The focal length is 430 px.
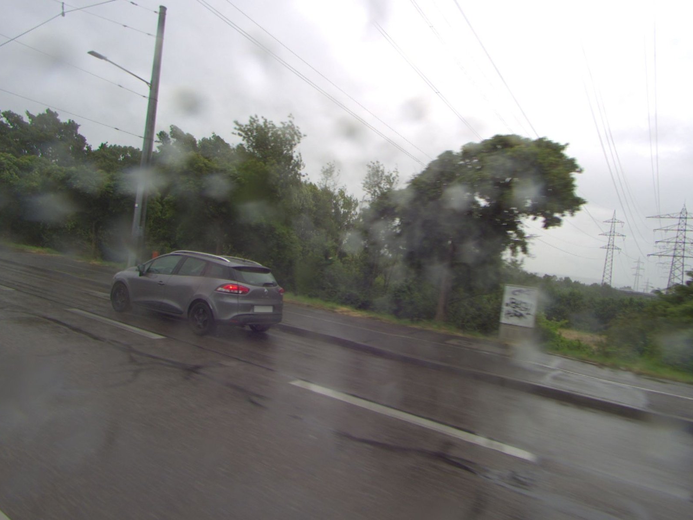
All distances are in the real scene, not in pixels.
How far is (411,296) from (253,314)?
30.0 feet

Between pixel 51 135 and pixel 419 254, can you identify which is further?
pixel 51 135

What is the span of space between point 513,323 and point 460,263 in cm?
199

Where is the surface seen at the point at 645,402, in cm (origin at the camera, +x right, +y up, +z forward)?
(464, -212, 646)

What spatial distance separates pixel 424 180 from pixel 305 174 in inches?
522

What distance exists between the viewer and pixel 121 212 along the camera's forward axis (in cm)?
2175

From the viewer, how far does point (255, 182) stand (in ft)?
48.5

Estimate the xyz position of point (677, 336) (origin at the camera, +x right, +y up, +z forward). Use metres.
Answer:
(10.84, -2.40, 13.66)

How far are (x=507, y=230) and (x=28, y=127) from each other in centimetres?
4580

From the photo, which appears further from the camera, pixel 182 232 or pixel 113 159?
pixel 113 159

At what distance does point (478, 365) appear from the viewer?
774 cm

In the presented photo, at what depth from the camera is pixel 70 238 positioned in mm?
37523

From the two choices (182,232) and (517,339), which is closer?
(517,339)

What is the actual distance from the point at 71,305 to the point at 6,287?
10.5 ft

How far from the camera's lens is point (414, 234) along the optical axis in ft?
39.2

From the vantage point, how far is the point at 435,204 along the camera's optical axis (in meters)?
10.7

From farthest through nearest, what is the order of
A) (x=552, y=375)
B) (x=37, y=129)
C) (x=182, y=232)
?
(x=37, y=129) → (x=182, y=232) → (x=552, y=375)

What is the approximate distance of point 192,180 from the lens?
1470cm

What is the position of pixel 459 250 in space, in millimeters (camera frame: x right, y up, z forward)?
(3055, 241, 11480)

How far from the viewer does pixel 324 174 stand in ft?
71.9

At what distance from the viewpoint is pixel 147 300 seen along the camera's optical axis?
341 inches

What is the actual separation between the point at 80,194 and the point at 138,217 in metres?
3.96

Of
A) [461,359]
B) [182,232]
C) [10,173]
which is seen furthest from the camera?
[10,173]
